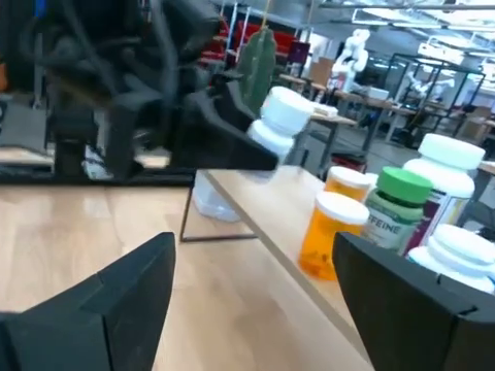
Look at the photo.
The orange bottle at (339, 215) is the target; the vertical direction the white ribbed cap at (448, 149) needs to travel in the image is down.
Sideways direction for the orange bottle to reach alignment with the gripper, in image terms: left.
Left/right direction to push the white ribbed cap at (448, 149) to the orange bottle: left.
